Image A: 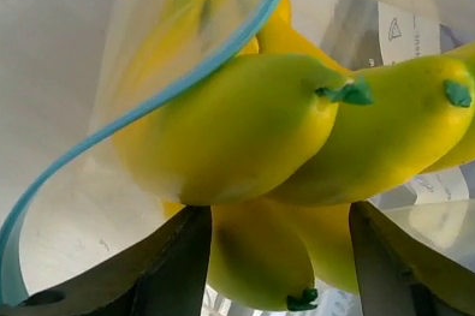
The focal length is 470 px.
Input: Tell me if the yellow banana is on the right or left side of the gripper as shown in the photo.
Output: Right
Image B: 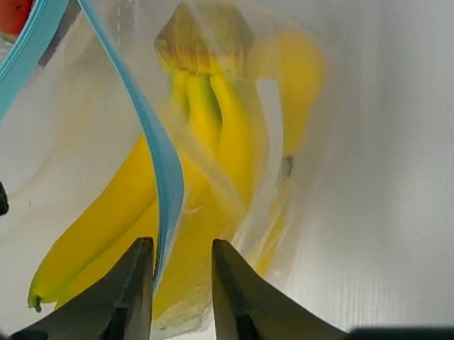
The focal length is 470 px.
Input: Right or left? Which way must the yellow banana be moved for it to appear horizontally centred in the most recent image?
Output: Right
